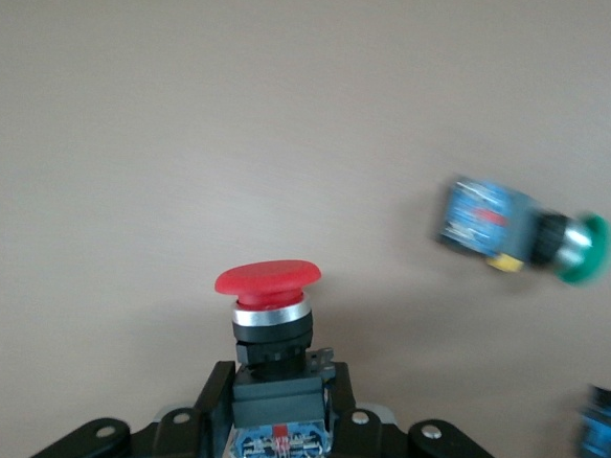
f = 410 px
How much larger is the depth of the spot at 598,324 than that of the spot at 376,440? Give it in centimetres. 11.8 centimetres
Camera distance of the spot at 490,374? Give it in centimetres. 22.1 centimetres
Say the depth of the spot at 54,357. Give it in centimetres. 21.8 centimetres
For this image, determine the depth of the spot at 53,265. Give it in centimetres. 22.2 centimetres
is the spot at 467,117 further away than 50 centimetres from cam nope
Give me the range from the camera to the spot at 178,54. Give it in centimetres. 23.4 centimetres
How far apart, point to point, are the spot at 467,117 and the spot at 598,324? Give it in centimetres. 13.8 centimetres
